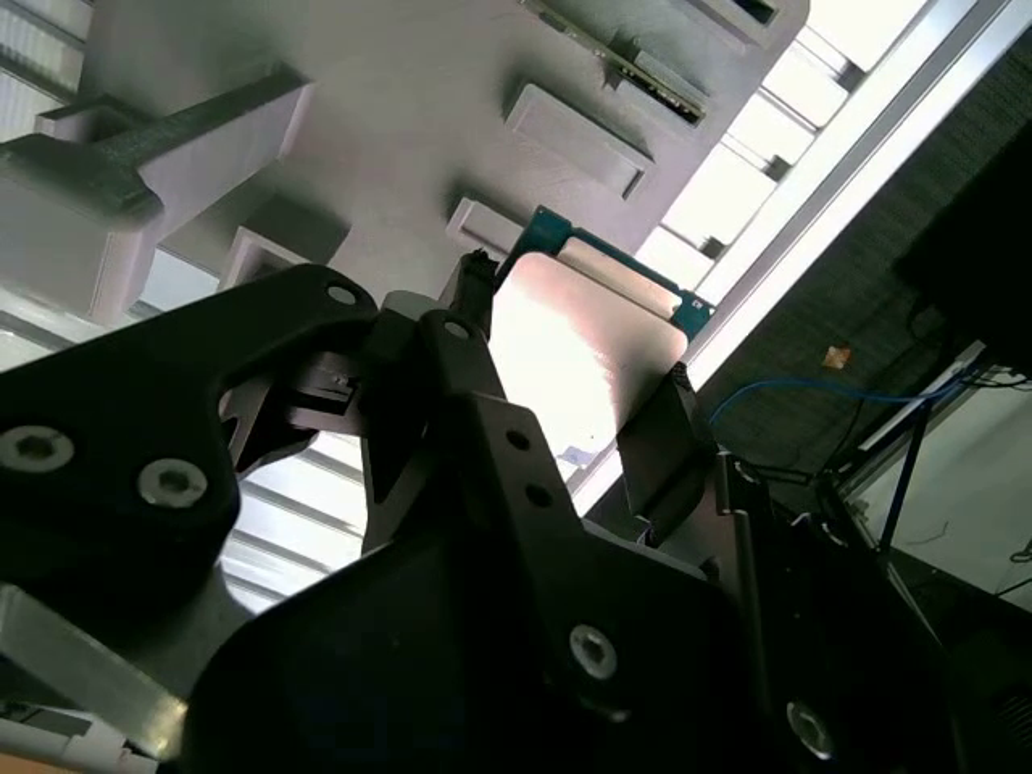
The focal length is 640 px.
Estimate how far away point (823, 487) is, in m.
1.185
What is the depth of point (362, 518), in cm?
36.1
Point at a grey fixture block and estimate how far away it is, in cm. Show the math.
Pixel: (542, 120)
Endpoints: (516, 103), (639, 180)
Size in the image = sqrt((639 - 516)^2 + (180 - 103)^2) = 145 px
Real size ≈ 5.4 cm
Distance = focal length * real size / size in the image = 640 * 5.4 / 145 = 23.8 cm
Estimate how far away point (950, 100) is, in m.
0.239
